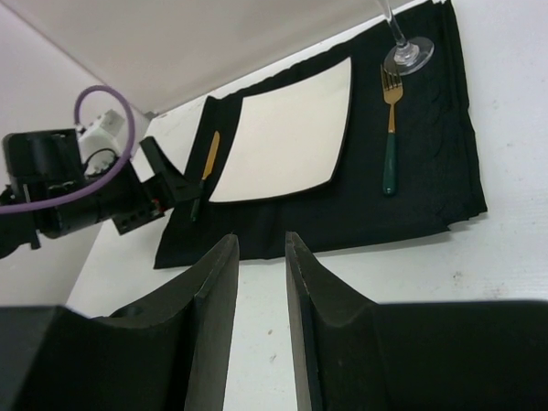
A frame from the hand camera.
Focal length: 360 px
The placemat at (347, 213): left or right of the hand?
My answer: right.
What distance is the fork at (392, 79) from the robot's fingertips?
The fork at (392, 79) is 38.5 centimetres away.
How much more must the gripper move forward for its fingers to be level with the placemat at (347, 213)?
15.5 centimetres ahead.
